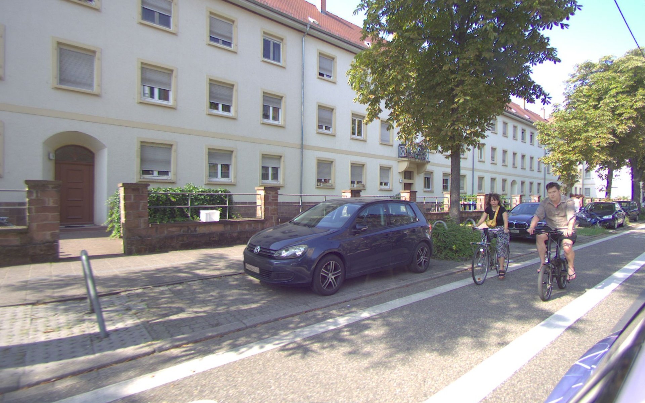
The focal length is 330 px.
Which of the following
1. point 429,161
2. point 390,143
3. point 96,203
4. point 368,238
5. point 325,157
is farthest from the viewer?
point 429,161

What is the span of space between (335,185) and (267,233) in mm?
14265

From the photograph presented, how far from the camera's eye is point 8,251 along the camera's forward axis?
6269 millimetres

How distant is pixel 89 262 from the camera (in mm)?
6761

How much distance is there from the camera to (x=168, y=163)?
1400cm

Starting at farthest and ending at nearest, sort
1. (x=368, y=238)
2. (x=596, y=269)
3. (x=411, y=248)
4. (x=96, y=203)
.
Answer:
1. (x=96, y=203)
2. (x=596, y=269)
3. (x=411, y=248)
4. (x=368, y=238)

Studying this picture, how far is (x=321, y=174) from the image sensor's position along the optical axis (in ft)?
63.3

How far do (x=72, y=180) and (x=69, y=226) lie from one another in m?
1.66

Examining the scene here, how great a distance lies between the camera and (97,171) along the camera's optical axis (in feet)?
41.6

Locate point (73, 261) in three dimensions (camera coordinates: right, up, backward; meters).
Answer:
(-4.95, -1.24, -6.73)

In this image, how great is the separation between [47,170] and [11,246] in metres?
6.60

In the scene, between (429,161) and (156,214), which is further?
(429,161)

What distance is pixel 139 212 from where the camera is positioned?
7766 millimetres

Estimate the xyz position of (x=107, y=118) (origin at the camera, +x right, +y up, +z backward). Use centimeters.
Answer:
(-786, 286, -1245)

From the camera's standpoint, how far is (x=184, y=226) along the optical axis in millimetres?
8411

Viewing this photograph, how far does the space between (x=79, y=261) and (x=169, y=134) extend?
26.7 feet

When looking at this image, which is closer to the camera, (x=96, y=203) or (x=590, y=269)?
(x=590, y=269)

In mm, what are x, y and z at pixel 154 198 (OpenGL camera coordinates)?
(-4169, -13, -8473)

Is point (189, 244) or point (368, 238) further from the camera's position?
point (189, 244)

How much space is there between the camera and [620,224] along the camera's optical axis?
18557 millimetres

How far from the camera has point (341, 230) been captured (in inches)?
215

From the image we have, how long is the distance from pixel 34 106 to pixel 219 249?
8.61m

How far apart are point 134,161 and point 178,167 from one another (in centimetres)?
168
